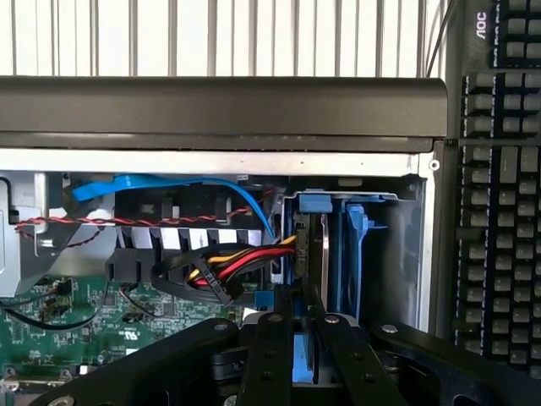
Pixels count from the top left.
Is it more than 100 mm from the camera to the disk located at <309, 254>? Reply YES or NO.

YES

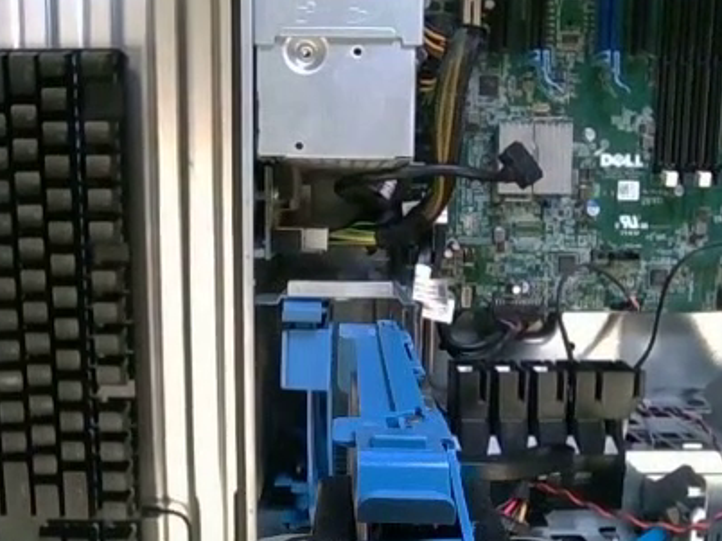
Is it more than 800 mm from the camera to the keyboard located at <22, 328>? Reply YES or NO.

NO

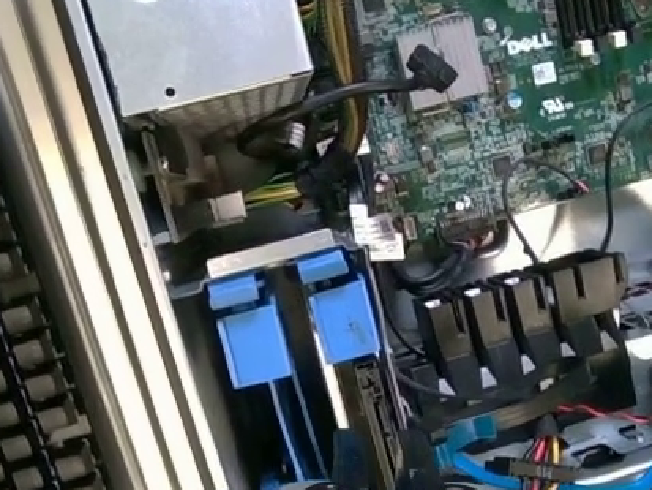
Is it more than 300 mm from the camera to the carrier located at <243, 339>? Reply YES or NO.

NO

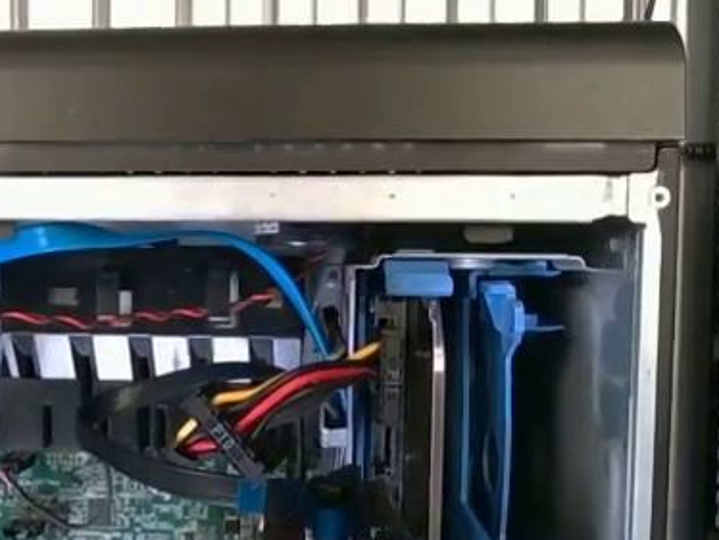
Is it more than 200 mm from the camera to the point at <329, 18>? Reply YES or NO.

YES

